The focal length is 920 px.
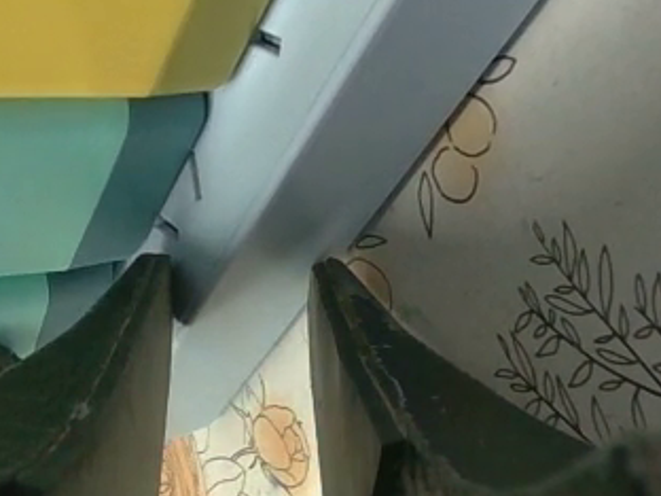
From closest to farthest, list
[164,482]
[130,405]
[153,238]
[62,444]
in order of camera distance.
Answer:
[62,444] < [130,405] < [153,238] < [164,482]

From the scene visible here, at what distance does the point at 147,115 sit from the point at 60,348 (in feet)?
0.123

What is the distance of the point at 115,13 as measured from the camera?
4.06 inches

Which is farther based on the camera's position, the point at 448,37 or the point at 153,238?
the point at 153,238

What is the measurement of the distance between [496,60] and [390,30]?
0.080 feet

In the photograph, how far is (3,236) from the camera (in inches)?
5.13

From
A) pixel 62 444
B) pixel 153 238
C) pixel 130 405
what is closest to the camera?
pixel 62 444

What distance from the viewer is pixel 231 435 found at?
19.5 cm

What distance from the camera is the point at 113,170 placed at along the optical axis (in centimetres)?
12.8

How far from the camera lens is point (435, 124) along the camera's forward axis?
12.8 cm

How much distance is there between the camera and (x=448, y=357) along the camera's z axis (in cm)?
14.0

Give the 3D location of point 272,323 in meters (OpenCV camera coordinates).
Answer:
(-0.011, 0.013, 0.163)

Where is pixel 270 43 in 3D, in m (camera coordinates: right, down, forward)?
(-0.008, -0.027, 0.118)

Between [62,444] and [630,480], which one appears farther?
[62,444]

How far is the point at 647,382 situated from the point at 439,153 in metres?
0.043

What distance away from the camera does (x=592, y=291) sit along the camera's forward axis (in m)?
0.118

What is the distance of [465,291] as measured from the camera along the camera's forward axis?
0.445 feet

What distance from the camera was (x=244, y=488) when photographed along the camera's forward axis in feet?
0.640

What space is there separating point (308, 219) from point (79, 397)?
0.055 metres

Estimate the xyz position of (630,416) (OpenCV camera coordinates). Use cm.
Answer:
(3.6, 2.0, 11.6)

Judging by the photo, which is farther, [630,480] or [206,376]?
[206,376]

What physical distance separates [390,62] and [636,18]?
0.029 metres

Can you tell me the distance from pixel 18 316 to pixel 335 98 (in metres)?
0.069
